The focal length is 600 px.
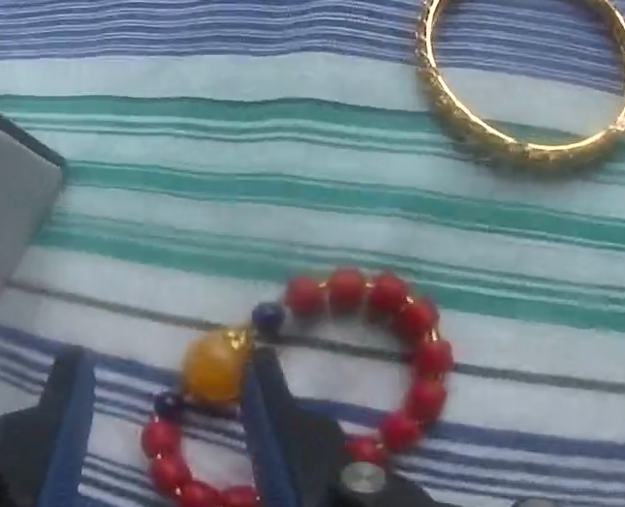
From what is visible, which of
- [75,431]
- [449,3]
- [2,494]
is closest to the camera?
[2,494]

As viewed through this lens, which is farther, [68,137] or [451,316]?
[68,137]

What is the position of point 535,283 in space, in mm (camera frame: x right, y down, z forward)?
(53, 8, 135)

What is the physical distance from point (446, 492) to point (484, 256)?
55mm

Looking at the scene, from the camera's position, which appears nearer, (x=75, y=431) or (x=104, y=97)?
(x=75, y=431)

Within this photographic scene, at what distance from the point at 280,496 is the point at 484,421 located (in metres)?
0.066

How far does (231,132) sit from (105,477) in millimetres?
98

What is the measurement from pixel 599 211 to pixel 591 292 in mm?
20

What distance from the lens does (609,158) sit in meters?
0.137

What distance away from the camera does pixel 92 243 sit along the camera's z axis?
0.156 metres

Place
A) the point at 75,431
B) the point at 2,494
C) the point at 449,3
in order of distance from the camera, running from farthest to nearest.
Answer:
1. the point at 449,3
2. the point at 75,431
3. the point at 2,494

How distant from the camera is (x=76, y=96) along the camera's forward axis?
168 mm

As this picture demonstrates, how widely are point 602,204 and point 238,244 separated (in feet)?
0.304

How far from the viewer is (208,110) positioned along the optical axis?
0.519ft

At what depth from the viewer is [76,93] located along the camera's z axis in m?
0.168

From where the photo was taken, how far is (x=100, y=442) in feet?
0.468

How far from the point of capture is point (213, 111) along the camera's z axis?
0.158m

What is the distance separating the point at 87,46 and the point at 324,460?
0.488 ft

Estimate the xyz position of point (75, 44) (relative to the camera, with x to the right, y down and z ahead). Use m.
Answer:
(-0.075, -0.068, 0.173)

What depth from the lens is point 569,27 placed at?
14.6 cm

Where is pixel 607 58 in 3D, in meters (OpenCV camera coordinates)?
(0.083, -0.049, 0.142)

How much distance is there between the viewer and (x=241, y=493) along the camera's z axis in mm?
130

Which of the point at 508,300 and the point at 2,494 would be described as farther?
the point at 508,300
